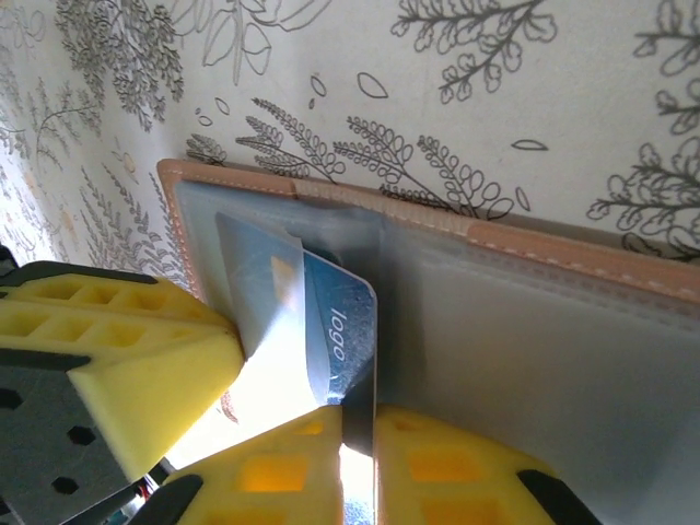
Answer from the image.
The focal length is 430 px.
- farther one between the blue card at 328,329 and the point at 547,473: the blue card at 328,329
- farther one between the point at 219,281 and the point at 343,194: the point at 219,281
- farther one between the point at 299,304 and the point at 576,144: the point at 299,304
- dist the point at 219,281 to the blue card at 328,329: 1.9 inches
- the point at 295,269 depth estimate: 3.5 inches
- depth to the point at 329,413: 3.3 inches
- Distance (the point at 576,144, the point at 299,304): 2.4 inches
